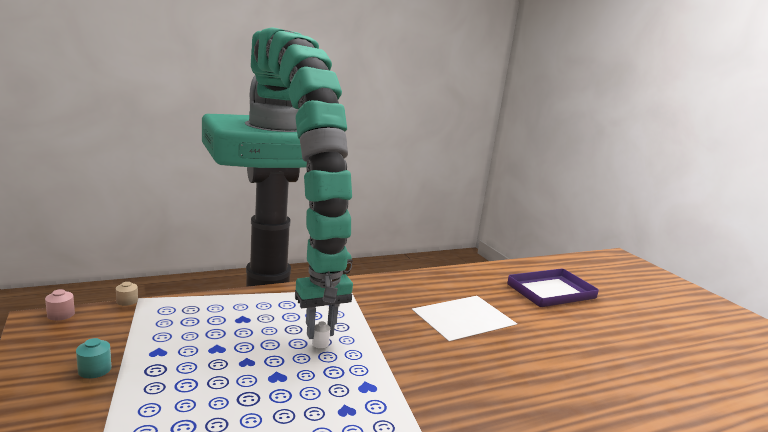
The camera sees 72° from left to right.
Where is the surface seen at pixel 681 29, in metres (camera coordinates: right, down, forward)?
(1.353, -0.848, 2.417)

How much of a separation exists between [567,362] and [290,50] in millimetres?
916

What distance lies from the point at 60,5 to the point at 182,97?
629 millimetres

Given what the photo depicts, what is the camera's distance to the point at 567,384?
1.13 meters

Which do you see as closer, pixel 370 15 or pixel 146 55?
pixel 146 55

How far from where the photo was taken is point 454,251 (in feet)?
12.40

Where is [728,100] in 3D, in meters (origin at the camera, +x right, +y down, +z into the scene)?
(1.457, -0.488, 2.246)

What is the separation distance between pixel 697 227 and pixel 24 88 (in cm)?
309.8

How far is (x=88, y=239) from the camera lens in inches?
107.48

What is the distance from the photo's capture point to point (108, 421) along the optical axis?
0.88 metres

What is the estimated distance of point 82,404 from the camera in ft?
3.00

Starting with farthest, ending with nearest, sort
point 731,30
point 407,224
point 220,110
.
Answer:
1. point 407,224
2. point 220,110
3. point 731,30

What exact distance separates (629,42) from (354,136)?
1.55 metres

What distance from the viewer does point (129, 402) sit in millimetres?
927

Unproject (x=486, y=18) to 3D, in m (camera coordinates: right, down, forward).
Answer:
(0.637, -1.227, 3.301)

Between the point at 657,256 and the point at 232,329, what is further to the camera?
the point at 657,256

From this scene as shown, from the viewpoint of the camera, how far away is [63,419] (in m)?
0.88

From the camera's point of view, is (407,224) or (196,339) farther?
(407,224)

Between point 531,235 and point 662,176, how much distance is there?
97.0 centimetres

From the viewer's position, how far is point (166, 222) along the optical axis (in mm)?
2872

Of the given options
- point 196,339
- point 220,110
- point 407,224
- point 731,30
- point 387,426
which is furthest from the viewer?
point 407,224

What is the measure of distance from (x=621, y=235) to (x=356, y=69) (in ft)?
5.59

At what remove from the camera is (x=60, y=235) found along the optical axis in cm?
266.6
